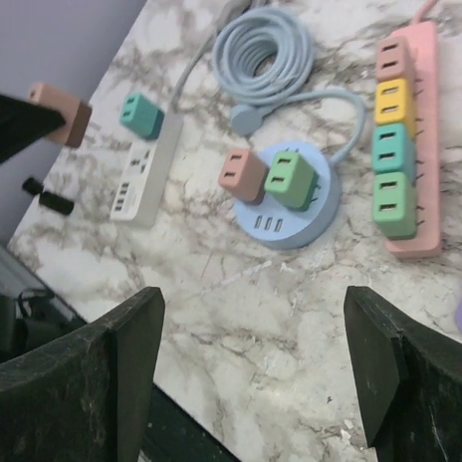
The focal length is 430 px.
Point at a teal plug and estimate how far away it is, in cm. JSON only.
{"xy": [140, 116], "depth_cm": 51.4}
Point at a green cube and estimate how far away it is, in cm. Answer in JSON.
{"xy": [291, 178], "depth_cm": 37.0}
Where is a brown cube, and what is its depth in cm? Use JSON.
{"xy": [50, 97], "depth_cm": 34.3}
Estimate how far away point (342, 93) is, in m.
0.456
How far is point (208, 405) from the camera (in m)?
0.425
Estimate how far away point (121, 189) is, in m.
0.546
